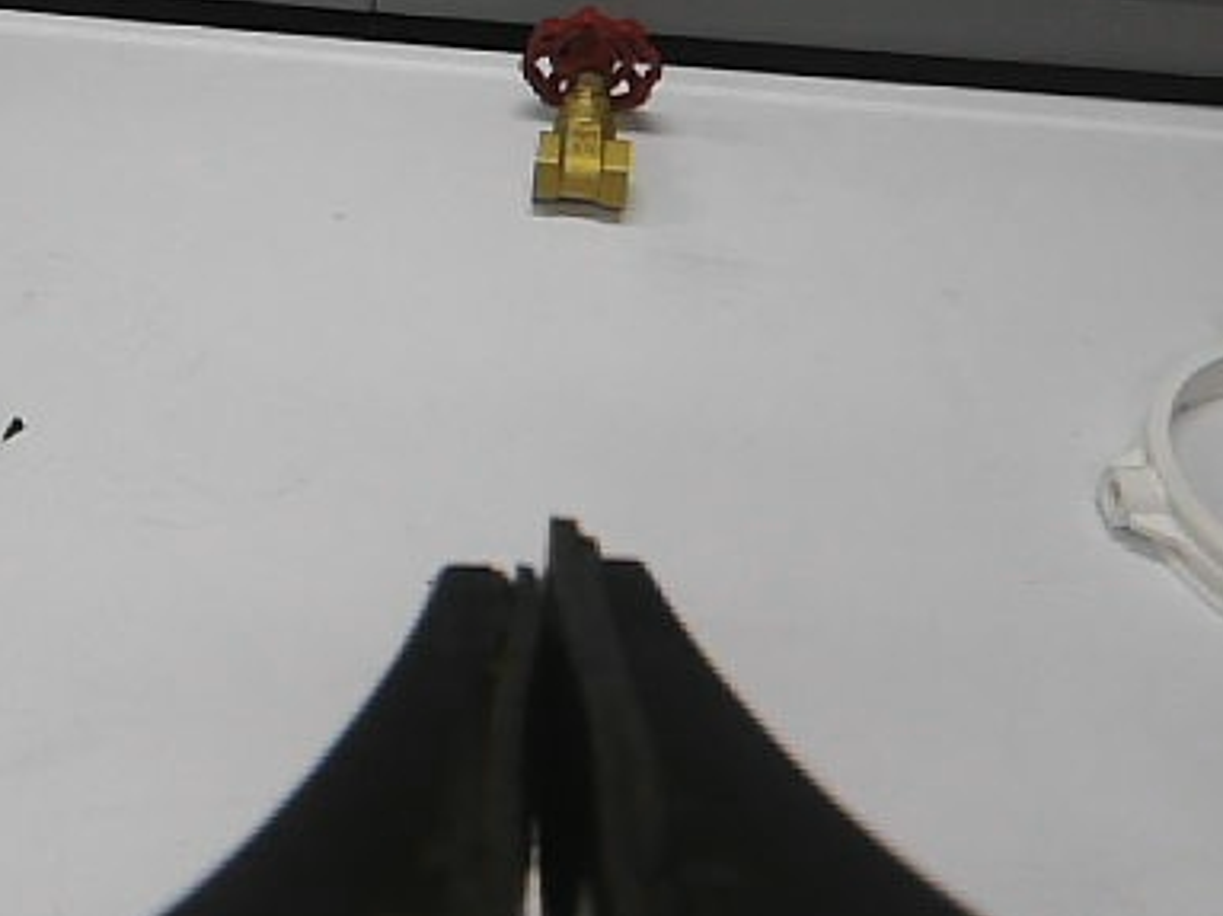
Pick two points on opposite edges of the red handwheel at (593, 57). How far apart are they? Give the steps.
Actual span: about 5.0 cm
Edges: (526, 51), (660, 63)
Apparent span = sqrt((660 - 526)^2 + (63 - 51)^2) = 135 px
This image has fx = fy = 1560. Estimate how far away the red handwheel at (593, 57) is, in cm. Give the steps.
Depth = focal length * actual span / apparent span = 1560 * 5.0 / 135 = 57.8 cm
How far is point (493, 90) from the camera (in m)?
0.610
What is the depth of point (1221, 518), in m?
0.465
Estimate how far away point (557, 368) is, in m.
0.493
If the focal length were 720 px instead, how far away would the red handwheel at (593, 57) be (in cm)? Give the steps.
Depth = focal length * actual span / apparent span = 720 * 5.0 / 135 = 26.7 cm
